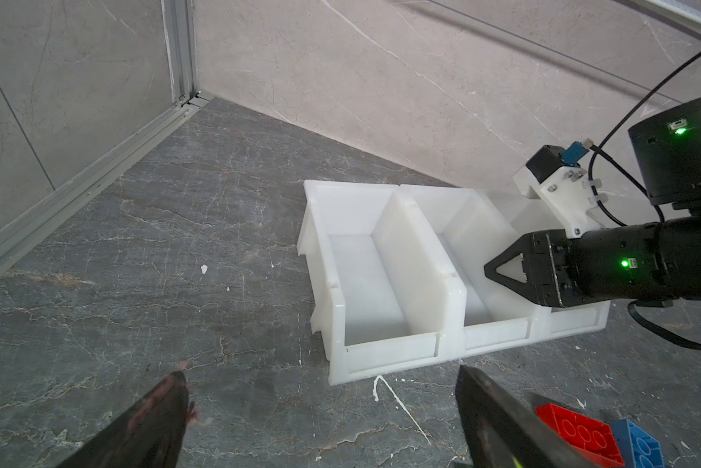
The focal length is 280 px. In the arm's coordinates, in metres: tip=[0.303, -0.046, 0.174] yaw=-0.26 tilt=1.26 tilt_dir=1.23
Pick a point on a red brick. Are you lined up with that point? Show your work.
Red brick: at (579, 435)
Spot straight below the gripper: (266, 467)
Gap right in the image ≈ 0.292 m
Gap up in the image ≈ 0.026 m
Image right, in the arm's axes = (cos(yaw), sin(yaw)) = (cos(-0.26), sin(-0.26)) = (0.966, -0.257)
Image up, in the arm's axes = (-sin(yaw), cos(yaw)) = (0.257, 0.966)
Move = gap right × image right + gap up × image up = 0.292 × (0.966, -0.257) + 0.026 × (0.257, 0.966) = (0.289, -0.050) m
New position = tip + move = (0.303, -0.046) + (0.289, -0.050) = (0.592, -0.096) m
Length of the move = √(0.289² + (-0.050)²) = 0.293 m
Lined up (within 0.02 m)? 0.293 ≥ 0.02, so no
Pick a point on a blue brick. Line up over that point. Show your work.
Blue brick: at (640, 456)
Spot straight below the gripper: (266, 467)
Gap right in the image ≈ 0.352 m
Gap up in the image ≈ 0.013 m
Image right, in the arm's axes = (cos(yaw), sin(yaw)) = (cos(-0.26), sin(-0.26)) = (0.966, -0.257)
Image up, in the arm's axes = (-sin(yaw), cos(yaw)) = (0.257, 0.966)
Move = gap right × image right + gap up × image up = 0.352 × (0.966, -0.257) + 0.013 × (0.257, 0.966) = (0.343, -0.078) m
New position = tip + move = (0.303, -0.046) + (0.343, -0.078) = (0.646, -0.124) m
Length of the move = √(0.343² + (-0.078)²) = 0.352 m
Lined up to begin with (within 0.02 m)? 0.352 ≥ 0.02, so no
